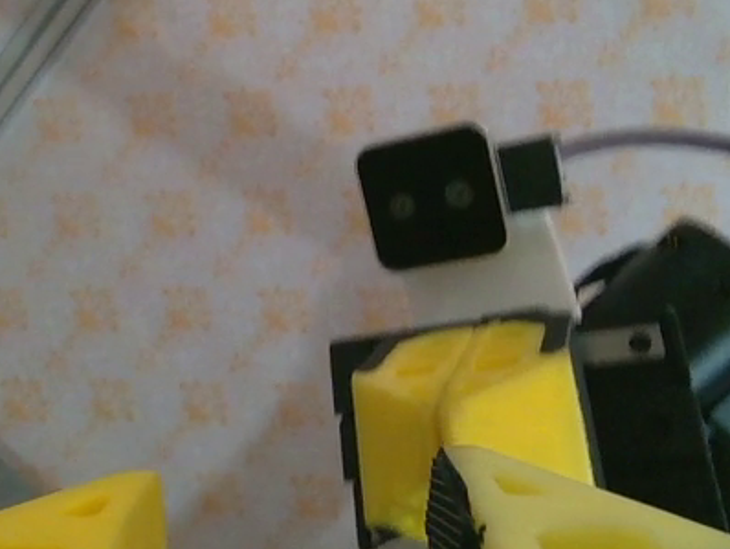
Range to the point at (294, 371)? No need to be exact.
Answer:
From the viewpoint of this photo, the point at (294, 371) is 70 cm away.
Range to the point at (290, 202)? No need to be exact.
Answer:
From the viewpoint of this photo, the point at (290, 202) is 67 cm away.
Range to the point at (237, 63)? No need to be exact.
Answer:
From the viewpoint of this photo, the point at (237, 63) is 65 cm away.
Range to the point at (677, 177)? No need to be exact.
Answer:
From the viewpoint of this photo, the point at (677, 177) is 66 cm away.
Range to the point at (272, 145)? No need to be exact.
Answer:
From the viewpoint of this photo, the point at (272, 145) is 66 cm away.
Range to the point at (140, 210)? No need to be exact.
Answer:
From the viewpoint of this photo, the point at (140, 210) is 68 cm away.
